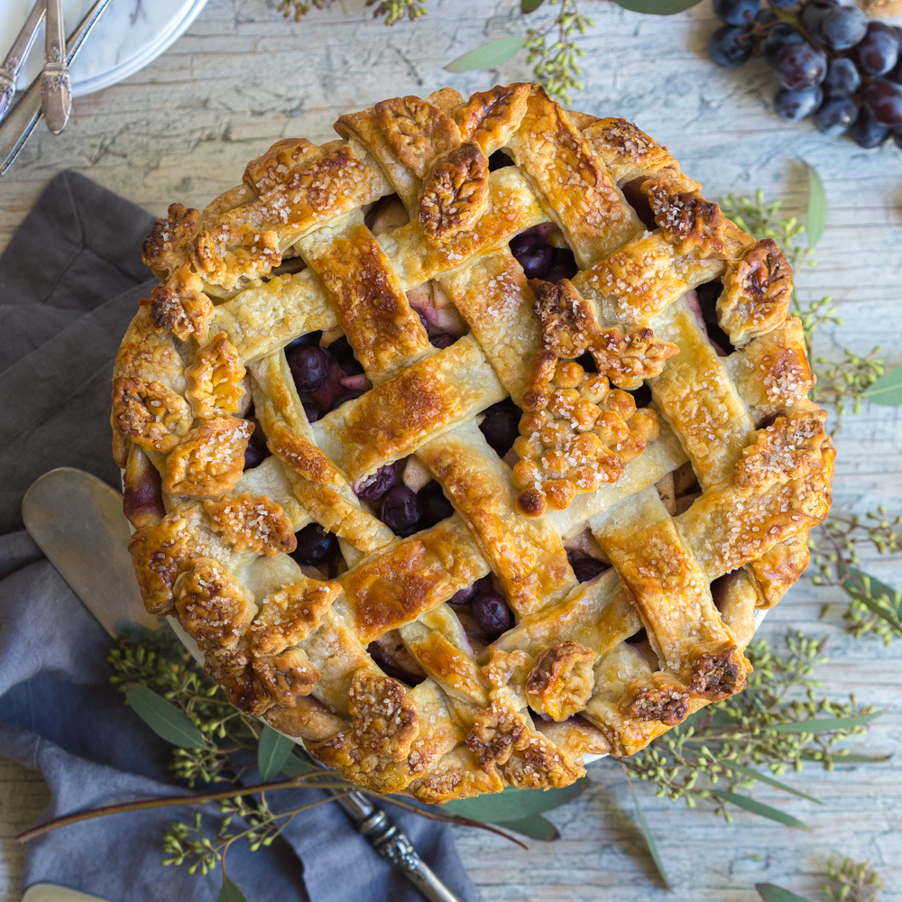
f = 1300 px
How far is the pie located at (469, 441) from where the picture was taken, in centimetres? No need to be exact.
46 cm
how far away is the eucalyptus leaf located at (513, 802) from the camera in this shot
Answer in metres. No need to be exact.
0.54 m
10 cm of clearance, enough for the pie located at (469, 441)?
no
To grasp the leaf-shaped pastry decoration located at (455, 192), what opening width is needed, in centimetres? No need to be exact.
2 cm
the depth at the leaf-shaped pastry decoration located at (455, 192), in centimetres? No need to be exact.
45 cm
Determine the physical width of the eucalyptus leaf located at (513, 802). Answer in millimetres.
14 mm
